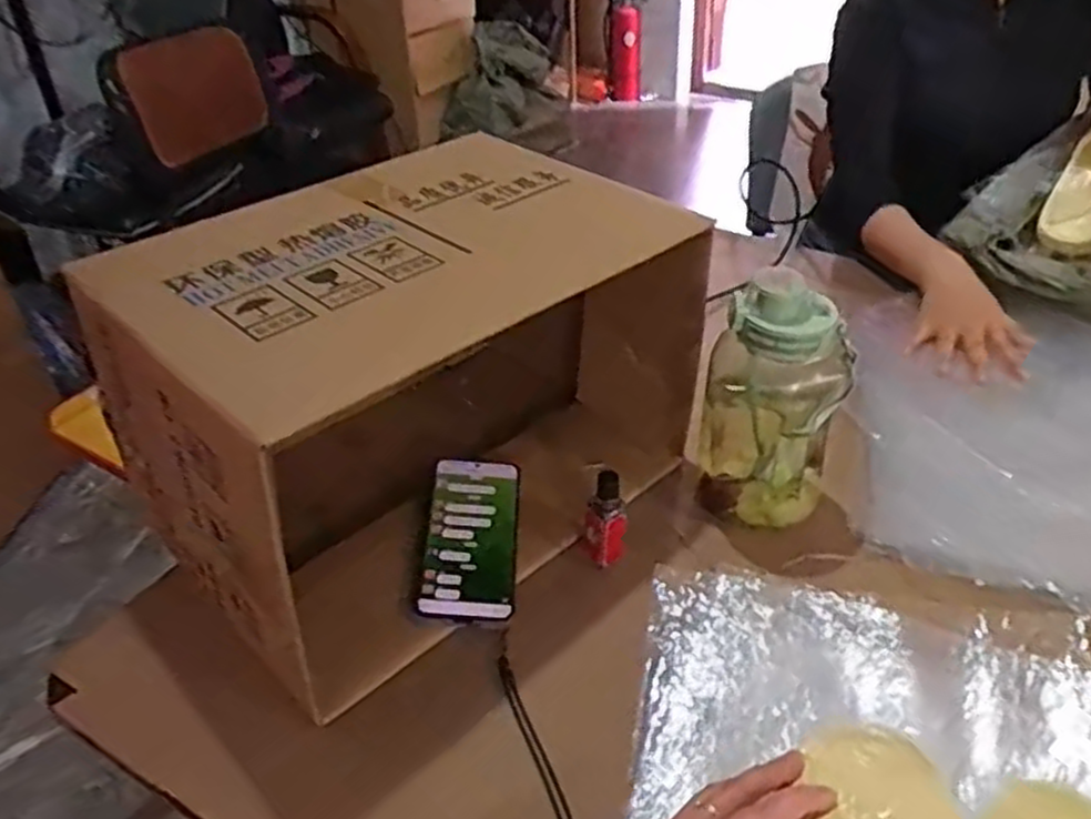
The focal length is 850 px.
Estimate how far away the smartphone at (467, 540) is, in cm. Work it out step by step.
Edges: (473, 460), (463, 620)
Real span parallel to the image plane ≈ 12.9 cm
Apparent span = √((473 - 463)² + (620 - 460)²) = 160 px
Distance = focal length · real span / apparent span = 850 · 12.9 / 160 = 68.5 cm
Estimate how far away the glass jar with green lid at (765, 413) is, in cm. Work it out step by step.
Edges: (803, 277), (732, 515)
Real span parallel to the image plane ≈ 20.4 cm
Apparent span = √((803 - 732)² + (515 - 277)²) = 248 px
Distance = focal length · real span / apparent span = 850 · 20.4 / 248 = 69.9 cm
